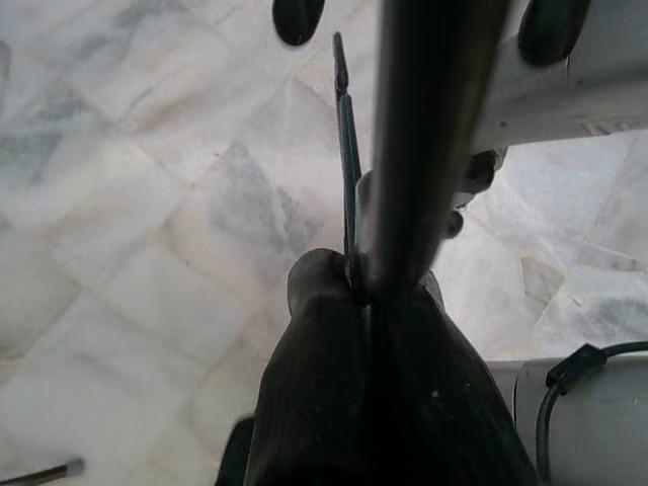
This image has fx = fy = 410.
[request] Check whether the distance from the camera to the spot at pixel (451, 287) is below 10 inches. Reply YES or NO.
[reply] NO
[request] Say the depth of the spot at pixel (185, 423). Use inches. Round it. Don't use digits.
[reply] thirty inches
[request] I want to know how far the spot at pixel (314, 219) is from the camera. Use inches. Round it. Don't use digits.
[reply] thirty-two inches
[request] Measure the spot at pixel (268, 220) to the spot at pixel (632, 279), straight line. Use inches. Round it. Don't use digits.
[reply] twenty-nine inches
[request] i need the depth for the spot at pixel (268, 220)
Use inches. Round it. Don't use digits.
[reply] thirty-two inches
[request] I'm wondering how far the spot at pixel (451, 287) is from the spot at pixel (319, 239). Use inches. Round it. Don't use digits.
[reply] eleven inches
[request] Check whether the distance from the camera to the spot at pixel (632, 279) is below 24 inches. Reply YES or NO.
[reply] NO
